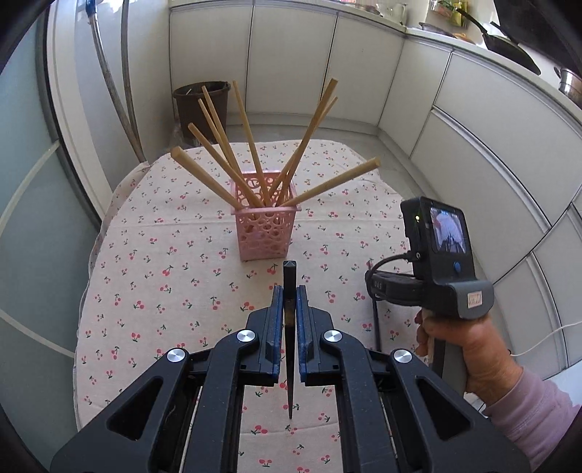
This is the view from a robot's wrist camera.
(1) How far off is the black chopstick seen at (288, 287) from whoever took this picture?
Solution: 4.9 inches
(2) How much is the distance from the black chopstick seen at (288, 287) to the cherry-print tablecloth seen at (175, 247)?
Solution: 10.1 inches
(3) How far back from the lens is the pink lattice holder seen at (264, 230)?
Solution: 10.5 inches
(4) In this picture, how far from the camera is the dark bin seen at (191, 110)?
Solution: 29.9 inches
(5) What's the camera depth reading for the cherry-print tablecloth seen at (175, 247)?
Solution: 12.2 inches
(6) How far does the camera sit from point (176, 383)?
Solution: 2.0 inches
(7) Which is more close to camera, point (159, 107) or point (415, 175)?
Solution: point (159, 107)
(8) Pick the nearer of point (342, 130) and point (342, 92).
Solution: point (342, 92)
